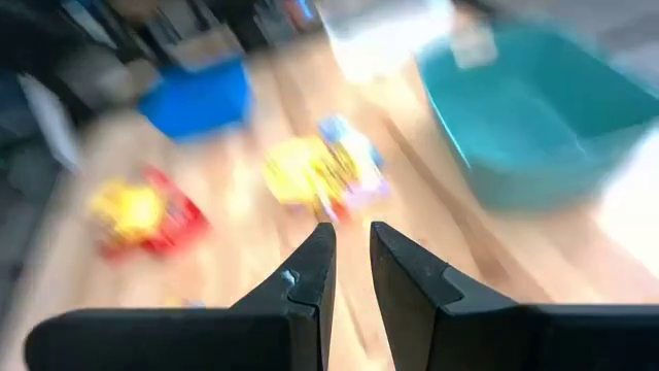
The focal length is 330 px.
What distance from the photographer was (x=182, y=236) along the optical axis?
34.8cm

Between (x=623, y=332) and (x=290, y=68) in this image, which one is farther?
(x=290, y=68)

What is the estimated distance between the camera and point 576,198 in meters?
0.271

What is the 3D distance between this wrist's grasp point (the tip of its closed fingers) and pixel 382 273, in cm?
1.7

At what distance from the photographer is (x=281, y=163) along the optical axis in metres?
0.364

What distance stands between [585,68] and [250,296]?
0.371 meters

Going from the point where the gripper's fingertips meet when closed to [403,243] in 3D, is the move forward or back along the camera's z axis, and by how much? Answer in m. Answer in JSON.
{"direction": "back", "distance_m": 0.020}

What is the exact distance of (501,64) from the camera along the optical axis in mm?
367

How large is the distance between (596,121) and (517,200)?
0.113 metres

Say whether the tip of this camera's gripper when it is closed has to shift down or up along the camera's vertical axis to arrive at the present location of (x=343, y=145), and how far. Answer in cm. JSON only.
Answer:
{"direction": "up", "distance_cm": 5.8}

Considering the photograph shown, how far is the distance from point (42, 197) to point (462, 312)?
56.6 centimetres

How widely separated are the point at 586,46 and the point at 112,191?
504mm

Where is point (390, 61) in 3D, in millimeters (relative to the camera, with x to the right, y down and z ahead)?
(84, -164, 449)

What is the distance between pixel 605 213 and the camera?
26.2 cm

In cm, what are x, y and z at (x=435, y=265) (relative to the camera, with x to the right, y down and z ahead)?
(2.4, 1.9, 7.6)

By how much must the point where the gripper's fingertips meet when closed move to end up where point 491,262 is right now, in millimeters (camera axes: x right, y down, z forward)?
(117, 43, 151)

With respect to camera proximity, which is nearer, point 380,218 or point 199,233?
point 380,218

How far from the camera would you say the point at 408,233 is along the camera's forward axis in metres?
0.292

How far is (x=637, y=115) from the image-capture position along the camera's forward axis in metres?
0.255

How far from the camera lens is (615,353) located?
0.036 m

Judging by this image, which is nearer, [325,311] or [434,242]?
[325,311]

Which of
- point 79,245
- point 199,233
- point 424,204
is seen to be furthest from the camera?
point 79,245

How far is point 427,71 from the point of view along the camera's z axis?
355 millimetres

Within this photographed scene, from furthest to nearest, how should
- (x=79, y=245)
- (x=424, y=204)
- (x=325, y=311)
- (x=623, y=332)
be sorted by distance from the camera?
(x=79, y=245) > (x=424, y=204) > (x=325, y=311) > (x=623, y=332)

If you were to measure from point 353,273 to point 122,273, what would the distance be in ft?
0.784

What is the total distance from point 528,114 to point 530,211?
0.376 feet

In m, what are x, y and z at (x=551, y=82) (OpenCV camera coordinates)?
(0.232, -0.104, 0.344)
